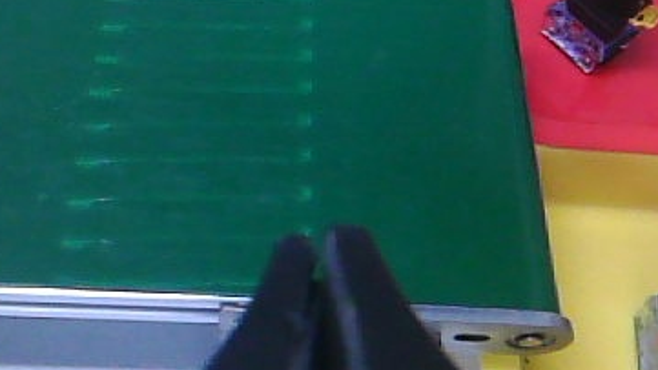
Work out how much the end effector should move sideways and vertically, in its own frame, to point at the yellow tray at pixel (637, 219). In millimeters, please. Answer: Move 132 millimeters to the right and 129 millimeters down.
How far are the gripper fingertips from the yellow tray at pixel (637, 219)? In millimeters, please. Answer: Distance is 303 millimeters.
